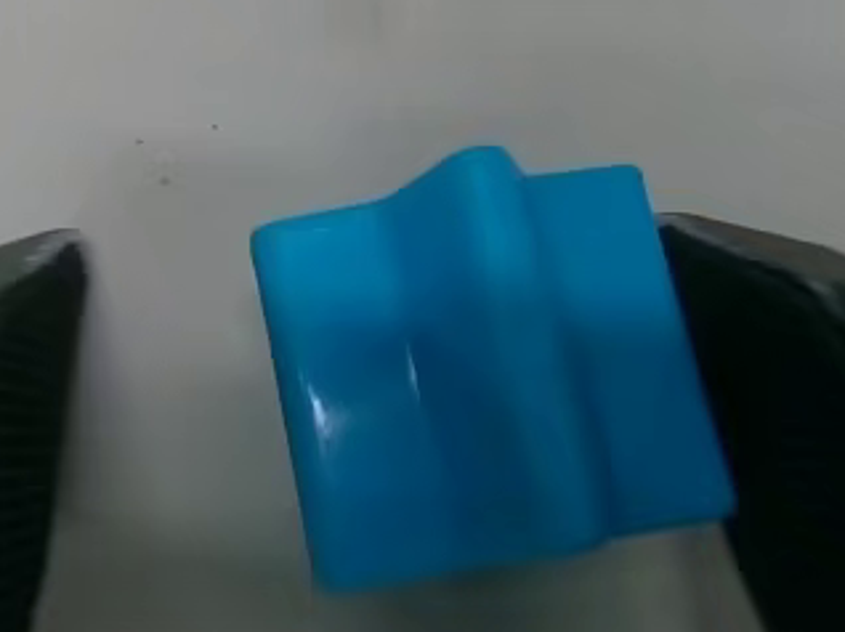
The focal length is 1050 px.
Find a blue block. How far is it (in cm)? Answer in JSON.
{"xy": [492, 386], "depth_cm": 7.7}
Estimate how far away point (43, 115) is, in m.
0.11
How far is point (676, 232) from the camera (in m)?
0.09
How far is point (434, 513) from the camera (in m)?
0.08
